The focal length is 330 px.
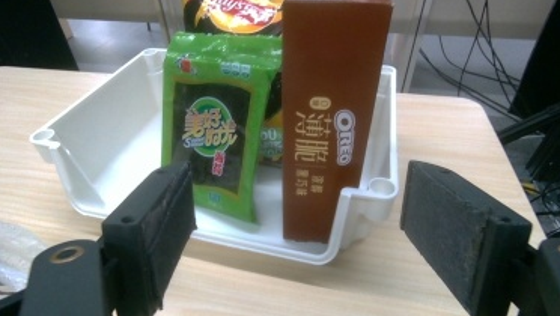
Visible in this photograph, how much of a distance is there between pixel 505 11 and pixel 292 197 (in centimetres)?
150.8

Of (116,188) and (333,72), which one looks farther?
(116,188)

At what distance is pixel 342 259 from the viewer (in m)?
0.264

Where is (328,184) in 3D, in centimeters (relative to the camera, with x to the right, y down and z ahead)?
(3.4, 1.8, 22.7)

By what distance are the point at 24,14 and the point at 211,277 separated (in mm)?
1415

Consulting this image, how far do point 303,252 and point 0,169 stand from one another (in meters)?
0.357

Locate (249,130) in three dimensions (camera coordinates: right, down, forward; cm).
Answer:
(-2.5, -2.2, 26.0)

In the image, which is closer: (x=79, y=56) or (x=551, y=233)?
(x=551, y=233)

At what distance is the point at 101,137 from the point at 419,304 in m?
0.327

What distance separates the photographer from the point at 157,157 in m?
0.363

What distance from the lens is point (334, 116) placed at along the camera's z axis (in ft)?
0.637

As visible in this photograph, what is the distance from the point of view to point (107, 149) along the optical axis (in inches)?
13.53

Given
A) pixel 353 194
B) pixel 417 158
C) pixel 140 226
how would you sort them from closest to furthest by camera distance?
pixel 140 226 → pixel 353 194 → pixel 417 158

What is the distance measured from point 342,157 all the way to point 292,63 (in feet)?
0.228

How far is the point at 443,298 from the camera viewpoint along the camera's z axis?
24.0 centimetres

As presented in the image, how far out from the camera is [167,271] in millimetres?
78

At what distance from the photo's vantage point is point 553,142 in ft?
3.682

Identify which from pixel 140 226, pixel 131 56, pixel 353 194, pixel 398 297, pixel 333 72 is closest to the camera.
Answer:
pixel 140 226

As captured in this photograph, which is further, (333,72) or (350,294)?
(350,294)

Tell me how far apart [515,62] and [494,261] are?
2188 mm

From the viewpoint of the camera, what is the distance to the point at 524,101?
1185mm

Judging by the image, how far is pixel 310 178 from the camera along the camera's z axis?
0.226m

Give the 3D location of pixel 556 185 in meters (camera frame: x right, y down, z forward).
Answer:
(0.979, 0.099, 1.183)
